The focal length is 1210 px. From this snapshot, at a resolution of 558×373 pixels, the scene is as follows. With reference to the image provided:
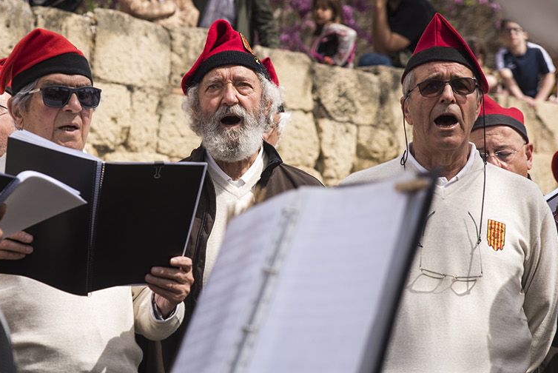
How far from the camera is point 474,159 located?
15.2ft

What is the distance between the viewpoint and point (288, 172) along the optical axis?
5.04 metres

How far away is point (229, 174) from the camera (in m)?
4.96

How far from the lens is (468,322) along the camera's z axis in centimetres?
425

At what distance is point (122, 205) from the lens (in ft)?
12.4

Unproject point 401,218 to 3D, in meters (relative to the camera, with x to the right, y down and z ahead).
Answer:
(0.21, 0.05, 2.11)

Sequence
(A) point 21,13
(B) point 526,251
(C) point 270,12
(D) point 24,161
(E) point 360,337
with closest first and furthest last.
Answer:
1. (E) point 360,337
2. (D) point 24,161
3. (B) point 526,251
4. (A) point 21,13
5. (C) point 270,12

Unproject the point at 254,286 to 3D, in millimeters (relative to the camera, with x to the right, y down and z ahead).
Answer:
(-46, 183, 2235)

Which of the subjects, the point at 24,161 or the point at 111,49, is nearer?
the point at 24,161

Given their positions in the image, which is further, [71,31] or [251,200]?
[71,31]

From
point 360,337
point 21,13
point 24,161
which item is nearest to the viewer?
point 360,337

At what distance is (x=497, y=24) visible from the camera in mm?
15491

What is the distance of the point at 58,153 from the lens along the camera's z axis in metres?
3.68

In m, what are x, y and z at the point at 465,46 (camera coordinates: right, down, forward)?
(0.71, -0.54, 4.73)

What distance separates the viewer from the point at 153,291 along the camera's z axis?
13.7 feet

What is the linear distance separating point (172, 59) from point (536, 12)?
7442 millimetres

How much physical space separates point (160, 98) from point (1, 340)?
684cm

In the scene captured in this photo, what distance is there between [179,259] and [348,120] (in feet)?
21.5

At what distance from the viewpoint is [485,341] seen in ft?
14.0

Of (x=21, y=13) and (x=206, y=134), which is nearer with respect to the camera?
(x=206, y=134)

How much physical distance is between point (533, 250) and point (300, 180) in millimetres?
980

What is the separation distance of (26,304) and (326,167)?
6212mm

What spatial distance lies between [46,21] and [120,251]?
4850mm
